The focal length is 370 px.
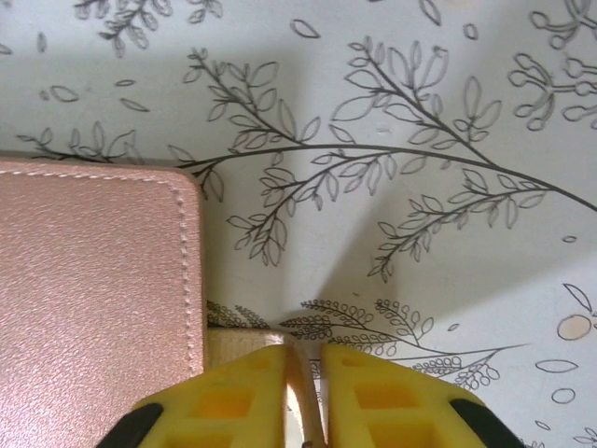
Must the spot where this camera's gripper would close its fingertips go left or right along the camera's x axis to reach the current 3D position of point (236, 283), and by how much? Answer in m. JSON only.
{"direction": "left", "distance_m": 0.017}

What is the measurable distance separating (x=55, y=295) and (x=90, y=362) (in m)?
0.020

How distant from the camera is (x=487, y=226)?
0.276 ft

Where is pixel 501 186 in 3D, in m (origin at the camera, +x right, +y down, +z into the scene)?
(0.045, -0.008, 0.081)

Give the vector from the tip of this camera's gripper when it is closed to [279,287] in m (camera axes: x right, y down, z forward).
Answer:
(-0.007, -0.020, -0.004)

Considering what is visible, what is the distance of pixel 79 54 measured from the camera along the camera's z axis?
0.071m

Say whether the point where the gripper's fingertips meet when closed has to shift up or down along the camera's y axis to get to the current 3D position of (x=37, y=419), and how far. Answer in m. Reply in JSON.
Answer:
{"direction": "down", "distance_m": 0.018}

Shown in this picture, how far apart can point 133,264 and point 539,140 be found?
9.4 cm

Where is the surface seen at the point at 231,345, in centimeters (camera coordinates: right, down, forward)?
(-1.8, 3.1, 9.3)

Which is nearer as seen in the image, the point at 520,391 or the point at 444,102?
the point at 444,102

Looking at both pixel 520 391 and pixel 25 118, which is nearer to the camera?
pixel 25 118

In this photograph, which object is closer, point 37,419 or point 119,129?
point 119,129

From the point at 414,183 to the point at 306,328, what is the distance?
0.146 ft

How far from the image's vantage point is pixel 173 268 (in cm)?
8.4

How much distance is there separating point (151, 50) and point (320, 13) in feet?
0.111

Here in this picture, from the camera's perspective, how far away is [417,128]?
0.077m

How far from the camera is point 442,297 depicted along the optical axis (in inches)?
3.55

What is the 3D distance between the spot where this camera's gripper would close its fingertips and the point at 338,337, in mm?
10

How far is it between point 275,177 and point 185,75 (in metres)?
0.027

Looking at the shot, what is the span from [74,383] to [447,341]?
0.324ft

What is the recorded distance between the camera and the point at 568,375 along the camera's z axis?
0.099m

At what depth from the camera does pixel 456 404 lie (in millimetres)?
61

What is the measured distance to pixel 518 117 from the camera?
76 millimetres

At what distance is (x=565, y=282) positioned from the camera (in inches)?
3.51

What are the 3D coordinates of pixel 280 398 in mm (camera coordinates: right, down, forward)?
(-4, 32, 67)
